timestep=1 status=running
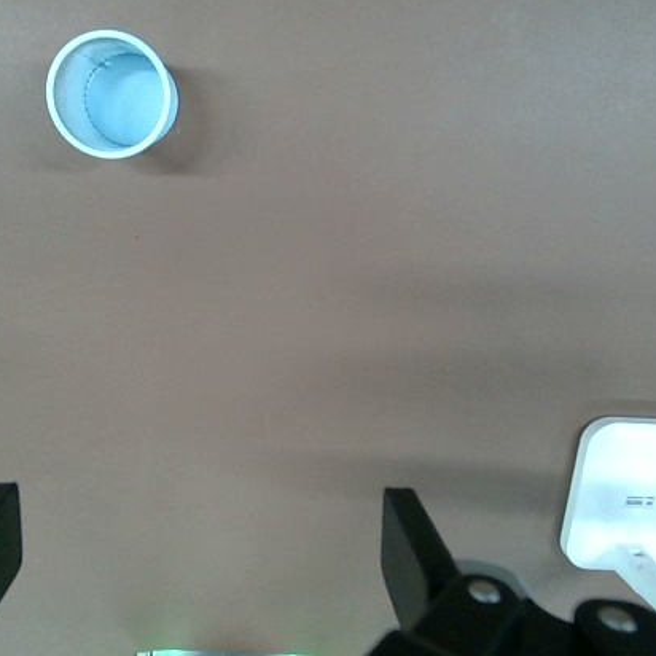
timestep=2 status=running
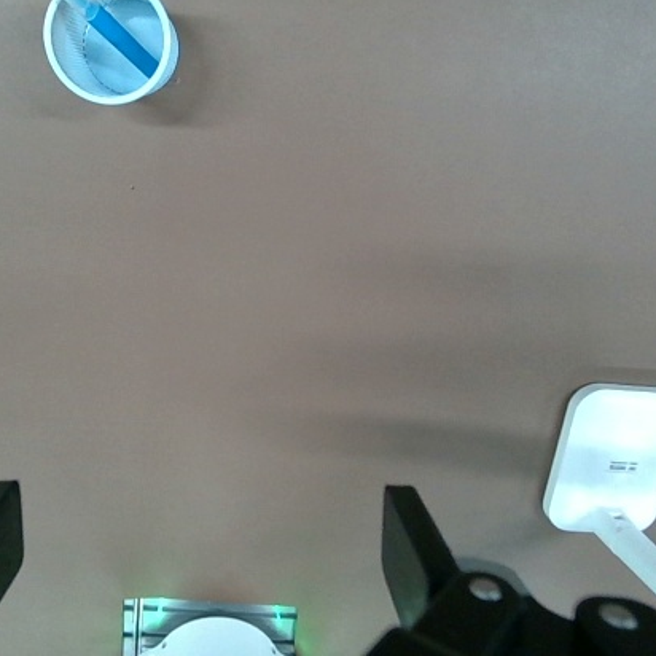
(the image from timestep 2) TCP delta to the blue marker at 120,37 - 81 millimeters left / 201 millimeters up / 316 millimeters forward.
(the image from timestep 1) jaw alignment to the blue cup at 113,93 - 103 millimeters left / 174 millimeters up.
